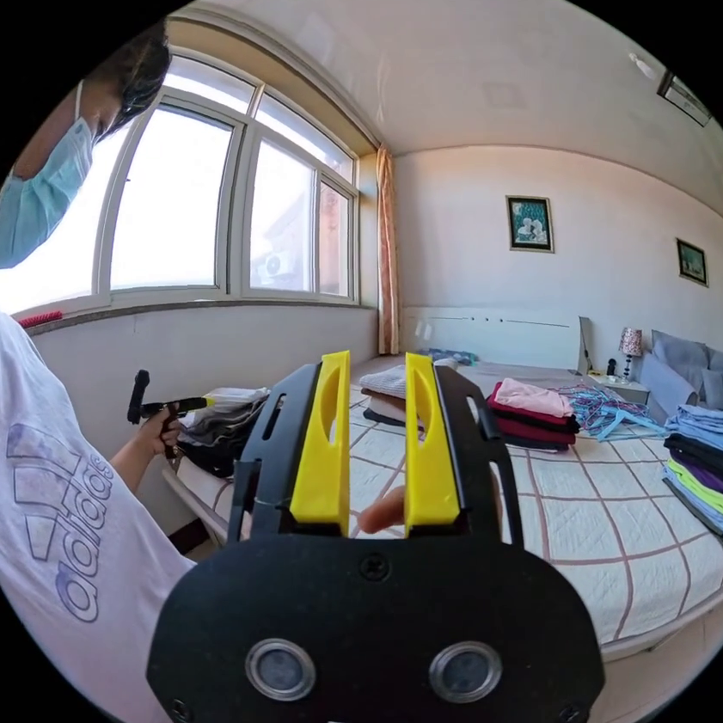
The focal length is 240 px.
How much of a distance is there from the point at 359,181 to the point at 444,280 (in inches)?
61.16

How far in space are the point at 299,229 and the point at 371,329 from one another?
117.9cm

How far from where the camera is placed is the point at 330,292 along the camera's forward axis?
7.783 ft

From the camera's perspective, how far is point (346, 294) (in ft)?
8.531

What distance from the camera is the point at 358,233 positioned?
2539 mm

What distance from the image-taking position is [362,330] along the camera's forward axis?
231.1 centimetres

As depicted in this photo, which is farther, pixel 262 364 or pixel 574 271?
pixel 574 271

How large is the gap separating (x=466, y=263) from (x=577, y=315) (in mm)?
1311

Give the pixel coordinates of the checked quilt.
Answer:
[603,517]

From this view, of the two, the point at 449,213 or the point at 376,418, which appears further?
the point at 449,213

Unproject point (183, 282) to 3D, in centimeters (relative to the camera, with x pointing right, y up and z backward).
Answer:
(-100.2, 46.4, -112.5)

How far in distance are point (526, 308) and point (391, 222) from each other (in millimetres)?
1674

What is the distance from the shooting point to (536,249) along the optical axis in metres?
1.967

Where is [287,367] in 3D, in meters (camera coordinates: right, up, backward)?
(-0.474, -0.033, -1.510)

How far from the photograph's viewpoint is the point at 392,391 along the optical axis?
0.907 meters

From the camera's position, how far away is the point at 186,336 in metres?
0.950

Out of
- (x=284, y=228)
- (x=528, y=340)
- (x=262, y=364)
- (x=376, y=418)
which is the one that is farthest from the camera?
(x=528, y=340)

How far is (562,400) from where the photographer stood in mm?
644
